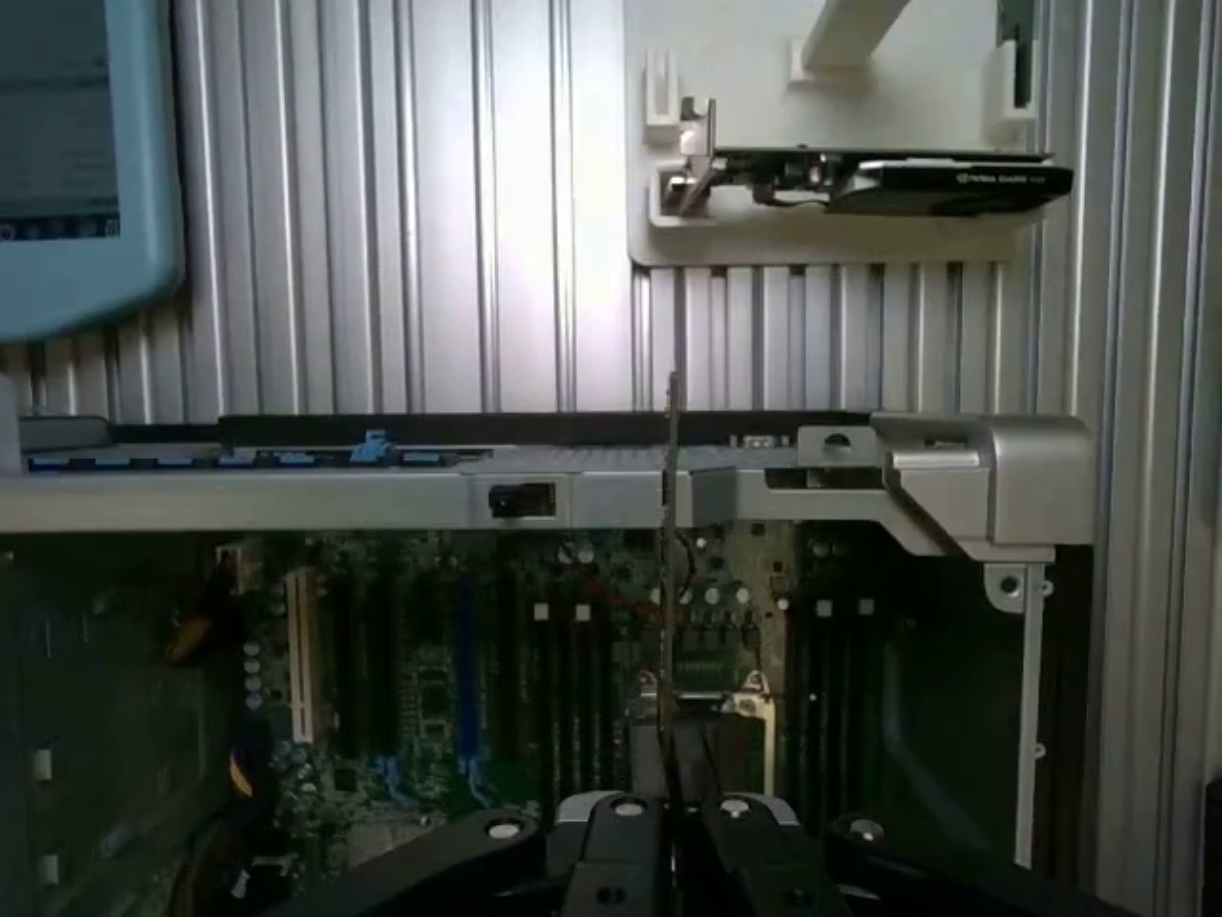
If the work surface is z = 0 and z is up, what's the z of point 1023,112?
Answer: around 0.028 m
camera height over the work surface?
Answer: around 0.388 m
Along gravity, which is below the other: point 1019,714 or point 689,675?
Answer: point 689,675
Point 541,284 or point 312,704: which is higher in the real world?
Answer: point 312,704
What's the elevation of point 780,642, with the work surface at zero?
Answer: around 0.016 m
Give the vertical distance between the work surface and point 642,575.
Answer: around 0.015 m
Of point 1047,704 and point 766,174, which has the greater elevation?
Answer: point 1047,704
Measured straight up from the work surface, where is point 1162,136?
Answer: around 0.000 m
